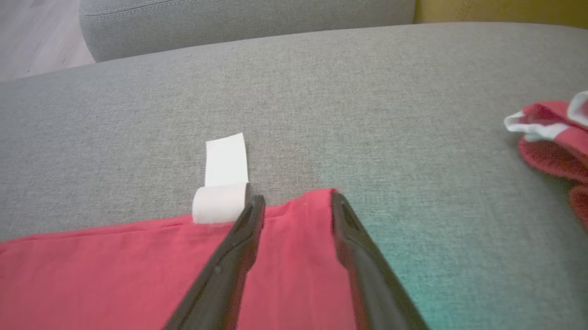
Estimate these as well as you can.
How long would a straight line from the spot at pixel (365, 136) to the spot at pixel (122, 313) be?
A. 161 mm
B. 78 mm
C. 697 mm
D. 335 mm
A

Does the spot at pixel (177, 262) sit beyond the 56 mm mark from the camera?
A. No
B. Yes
B

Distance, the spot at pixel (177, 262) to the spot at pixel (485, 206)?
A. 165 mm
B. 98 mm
A

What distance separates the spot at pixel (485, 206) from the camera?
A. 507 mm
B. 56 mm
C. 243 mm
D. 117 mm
D

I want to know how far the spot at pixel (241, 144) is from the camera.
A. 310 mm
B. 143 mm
B

